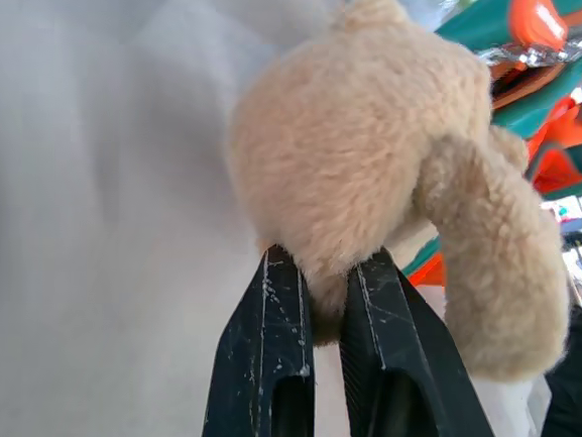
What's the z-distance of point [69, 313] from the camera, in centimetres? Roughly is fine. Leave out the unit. 14
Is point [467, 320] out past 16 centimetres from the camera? no
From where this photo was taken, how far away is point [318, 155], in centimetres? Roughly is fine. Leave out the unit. 8
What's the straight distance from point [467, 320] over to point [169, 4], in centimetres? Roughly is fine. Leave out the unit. 27
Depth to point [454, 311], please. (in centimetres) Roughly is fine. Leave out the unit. 8
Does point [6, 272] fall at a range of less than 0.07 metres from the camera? no
